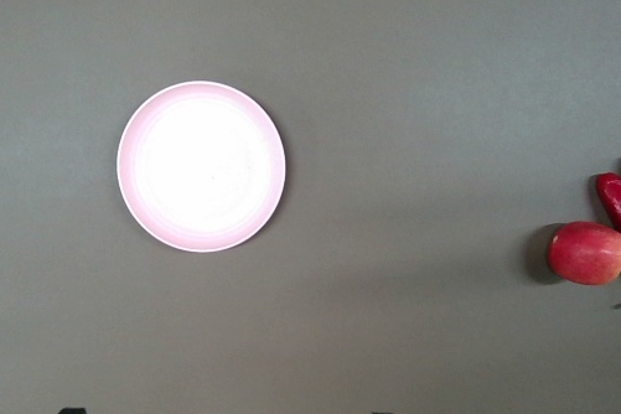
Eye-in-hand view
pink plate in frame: Yep.
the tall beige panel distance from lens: Not in the image.
